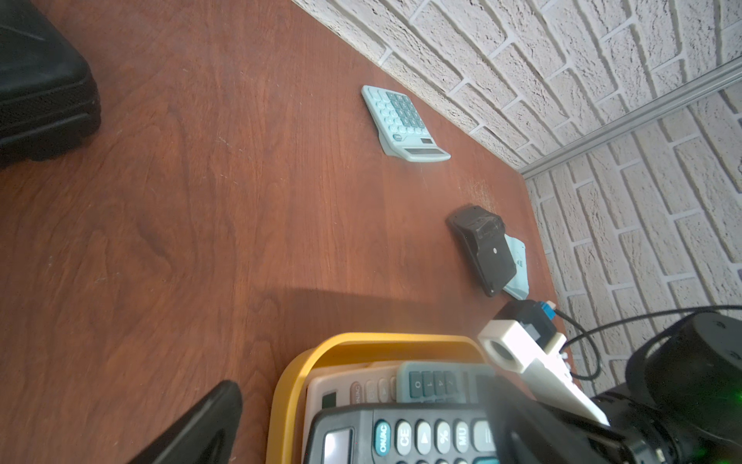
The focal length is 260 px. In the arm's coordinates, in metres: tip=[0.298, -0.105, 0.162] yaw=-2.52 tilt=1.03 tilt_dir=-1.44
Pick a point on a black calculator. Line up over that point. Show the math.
Black calculator: at (359, 434)
Spot straight below the gripper: (245, 368)
Offset right in the image: about 0.050 m
Offset up in the image: about -0.033 m
Image right, in the arm's axes = (cos(yaw), sin(yaw)) = (cos(-2.52), sin(-2.52)) = (-0.813, -0.582)
Image up, in the arm's axes = (-sin(yaw), cos(yaw)) = (0.582, -0.813)
Move = offset right * image right + offset up * image up = 0.050 * (-0.813, -0.582) + (-0.033) * (0.582, -0.813) = (-0.060, -0.002) m
Target = tip + move = (0.298, -0.105) + (-0.060, -0.002) = (0.238, -0.107) m
Length of the move = sqrt((-0.060)^2 + (-0.002)^2) = 0.060 m
Lined up to begin with (within 0.02 m)? 0.060 >= 0.02, so no
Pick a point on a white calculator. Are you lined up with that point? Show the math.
White calculator: at (405, 139)
Spot straight below the gripper: (245, 368)
Offset right in the image: about 0.183 m
Offset up in the image: about 0.300 m
Image right, in the arm's axes = (cos(yaw), sin(yaw)) = (cos(-2.52), sin(-2.52)) = (-0.813, -0.582)
Image up, in the arm's axes = (-sin(yaw), cos(yaw)) = (0.582, -0.813)
Move = offset right * image right + offset up * image up = 0.183 * (-0.813, -0.582) + 0.300 * (0.582, -0.813) = (0.026, -0.350) m
Target = tip + move = (0.298, -0.105) + (0.026, -0.350) = (0.324, -0.455) m
Length of the move = sqrt(0.026^2 + (-0.350)^2) = 0.351 m
Lined up (within 0.02 m)? 0.351 >= 0.02, so no
